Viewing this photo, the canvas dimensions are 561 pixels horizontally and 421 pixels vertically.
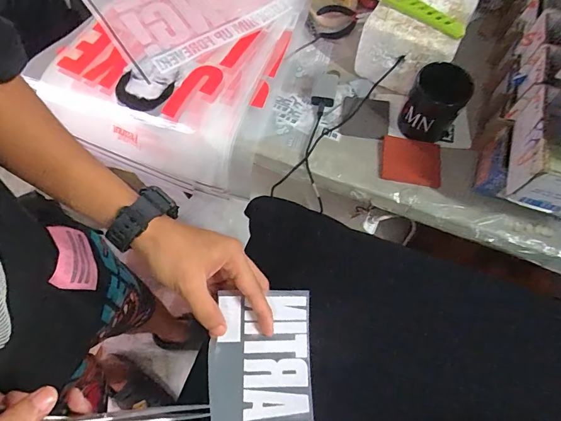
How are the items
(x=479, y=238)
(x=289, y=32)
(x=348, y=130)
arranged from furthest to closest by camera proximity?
(x=289, y=32) → (x=348, y=130) → (x=479, y=238)

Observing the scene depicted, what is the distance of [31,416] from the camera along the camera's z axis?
0.273m

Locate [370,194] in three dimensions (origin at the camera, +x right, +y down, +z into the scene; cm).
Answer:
(13.9, -2.5, 58.4)

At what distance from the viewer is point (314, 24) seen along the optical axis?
2.354ft

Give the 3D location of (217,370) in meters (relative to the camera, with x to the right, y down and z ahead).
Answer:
(-0.058, 0.147, 0.347)

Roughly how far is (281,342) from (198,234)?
0.421 ft

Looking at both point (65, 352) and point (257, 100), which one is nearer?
point (65, 352)

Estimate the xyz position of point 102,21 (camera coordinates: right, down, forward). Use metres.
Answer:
(-0.327, -0.347, 0.696)

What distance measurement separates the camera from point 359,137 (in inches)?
24.28

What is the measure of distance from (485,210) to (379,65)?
28.6 centimetres

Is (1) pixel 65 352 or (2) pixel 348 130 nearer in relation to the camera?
(1) pixel 65 352

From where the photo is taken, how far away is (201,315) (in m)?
0.333

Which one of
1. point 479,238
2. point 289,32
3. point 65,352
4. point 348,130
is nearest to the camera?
point 65,352

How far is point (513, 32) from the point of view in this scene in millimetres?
617

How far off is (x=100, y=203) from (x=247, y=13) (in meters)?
0.549

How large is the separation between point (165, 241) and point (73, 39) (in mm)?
568

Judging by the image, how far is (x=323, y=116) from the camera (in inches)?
24.79

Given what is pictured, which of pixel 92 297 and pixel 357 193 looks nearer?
pixel 92 297

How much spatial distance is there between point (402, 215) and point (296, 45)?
14.61 inches

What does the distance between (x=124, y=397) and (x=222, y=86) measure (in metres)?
0.907

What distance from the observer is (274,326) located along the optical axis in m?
0.362

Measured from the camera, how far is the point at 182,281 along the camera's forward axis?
322 mm

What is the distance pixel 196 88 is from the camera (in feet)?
2.096
